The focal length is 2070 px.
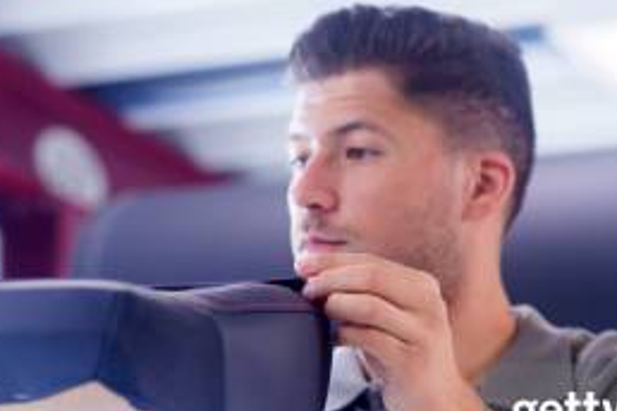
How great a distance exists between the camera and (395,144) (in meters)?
1.54

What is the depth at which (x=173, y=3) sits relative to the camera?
3.19 meters

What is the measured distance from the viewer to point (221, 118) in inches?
147

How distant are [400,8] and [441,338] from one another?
23.5 inches

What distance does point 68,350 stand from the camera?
0.82 metres

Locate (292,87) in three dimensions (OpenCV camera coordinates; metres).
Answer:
(-0.01, -0.09, 1.62)

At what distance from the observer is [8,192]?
3.50 m

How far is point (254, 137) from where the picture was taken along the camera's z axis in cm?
390

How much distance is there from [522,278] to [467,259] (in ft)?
2.38

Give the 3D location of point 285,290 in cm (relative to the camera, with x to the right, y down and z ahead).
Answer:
(-1, 4, 101)

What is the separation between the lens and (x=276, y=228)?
96.5 inches

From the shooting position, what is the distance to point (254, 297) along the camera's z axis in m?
0.96

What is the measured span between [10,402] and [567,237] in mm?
1509

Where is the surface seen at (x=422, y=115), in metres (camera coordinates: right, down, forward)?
(0.09, -0.07, 1.57)

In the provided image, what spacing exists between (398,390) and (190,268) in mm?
1361

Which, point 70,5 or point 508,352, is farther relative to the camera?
point 70,5

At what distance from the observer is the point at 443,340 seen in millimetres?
1124

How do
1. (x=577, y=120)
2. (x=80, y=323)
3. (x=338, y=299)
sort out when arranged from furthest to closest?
(x=577, y=120) > (x=338, y=299) > (x=80, y=323)

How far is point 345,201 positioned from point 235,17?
1881 mm

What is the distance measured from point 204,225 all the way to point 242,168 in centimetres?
154

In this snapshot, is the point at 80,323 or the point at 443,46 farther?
the point at 443,46

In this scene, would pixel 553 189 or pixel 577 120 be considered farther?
pixel 577 120

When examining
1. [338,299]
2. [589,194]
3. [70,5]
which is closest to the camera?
[338,299]
